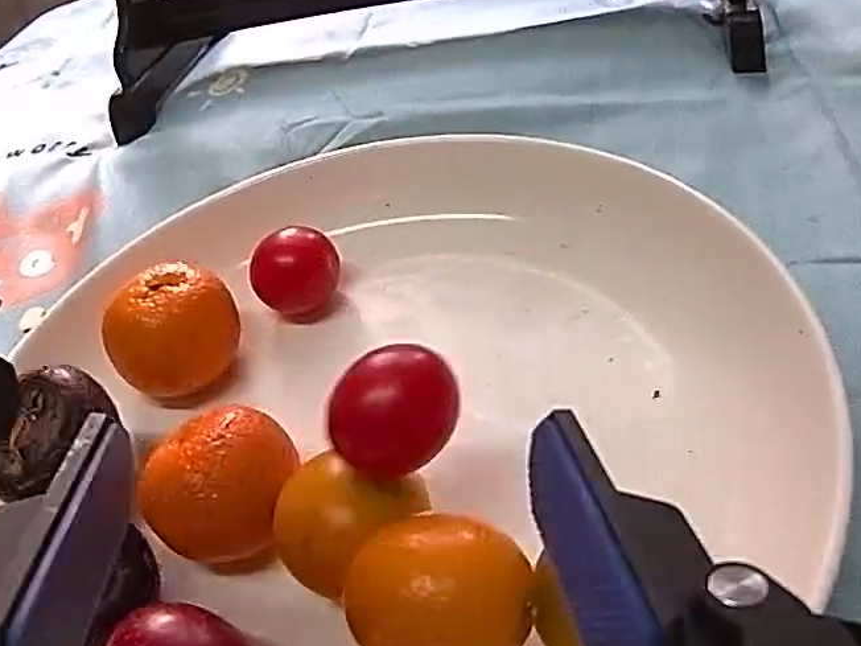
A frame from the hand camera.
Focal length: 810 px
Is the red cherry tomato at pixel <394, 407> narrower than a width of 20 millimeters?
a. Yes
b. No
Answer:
b
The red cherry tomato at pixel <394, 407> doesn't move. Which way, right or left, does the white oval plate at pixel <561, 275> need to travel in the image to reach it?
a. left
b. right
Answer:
a
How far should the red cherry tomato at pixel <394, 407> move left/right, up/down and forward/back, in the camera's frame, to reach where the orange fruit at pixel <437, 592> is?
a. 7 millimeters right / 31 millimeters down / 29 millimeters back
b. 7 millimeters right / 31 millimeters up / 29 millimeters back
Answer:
a
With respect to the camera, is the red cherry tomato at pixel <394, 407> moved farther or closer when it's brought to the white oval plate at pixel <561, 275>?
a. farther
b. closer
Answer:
a
